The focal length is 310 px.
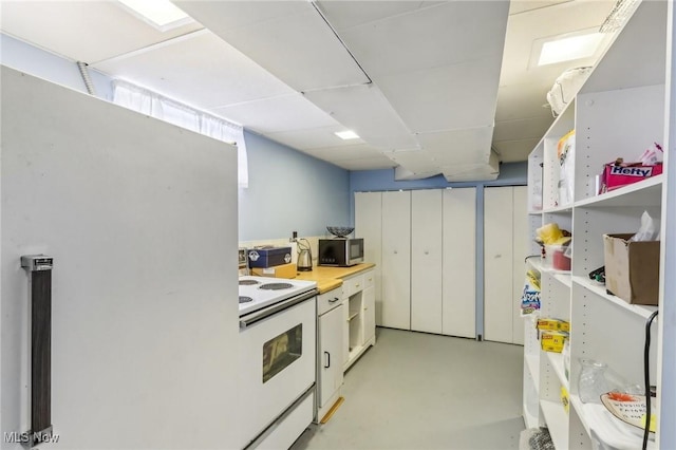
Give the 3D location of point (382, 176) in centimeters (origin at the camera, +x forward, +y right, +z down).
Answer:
(450, 65, -69)

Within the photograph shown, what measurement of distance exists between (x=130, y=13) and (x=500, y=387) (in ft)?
11.6

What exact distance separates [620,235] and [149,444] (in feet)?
5.27

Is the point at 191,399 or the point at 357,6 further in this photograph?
the point at 191,399

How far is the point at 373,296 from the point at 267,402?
2.23 meters

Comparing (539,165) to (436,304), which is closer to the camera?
(539,165)

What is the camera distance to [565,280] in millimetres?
1291

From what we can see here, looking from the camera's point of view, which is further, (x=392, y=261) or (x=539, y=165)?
(x=392, y=261)

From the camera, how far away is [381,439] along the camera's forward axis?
6.81 ft

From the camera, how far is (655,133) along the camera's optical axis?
104cm

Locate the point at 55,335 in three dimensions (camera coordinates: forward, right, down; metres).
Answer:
(0.76, -0.69, 0.27)

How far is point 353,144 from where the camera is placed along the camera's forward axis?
3146mm

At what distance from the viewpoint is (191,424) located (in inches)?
45.4

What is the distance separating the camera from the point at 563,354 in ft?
4.59

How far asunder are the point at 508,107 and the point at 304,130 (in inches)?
62.6

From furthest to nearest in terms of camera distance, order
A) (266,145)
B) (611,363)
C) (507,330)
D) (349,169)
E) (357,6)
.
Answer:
(349,169) → (507,330) → (266,145) → (611,363) → (357,6)

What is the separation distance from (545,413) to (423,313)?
251 cm

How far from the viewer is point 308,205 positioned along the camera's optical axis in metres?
3.73

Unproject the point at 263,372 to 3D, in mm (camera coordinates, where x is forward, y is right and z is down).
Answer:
(1618, -387, 766)

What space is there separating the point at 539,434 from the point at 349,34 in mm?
2265

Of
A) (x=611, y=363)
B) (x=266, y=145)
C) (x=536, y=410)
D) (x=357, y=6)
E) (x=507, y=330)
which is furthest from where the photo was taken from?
(x=507, y=330)

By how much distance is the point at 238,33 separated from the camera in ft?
3.33

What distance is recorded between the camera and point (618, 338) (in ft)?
3.45
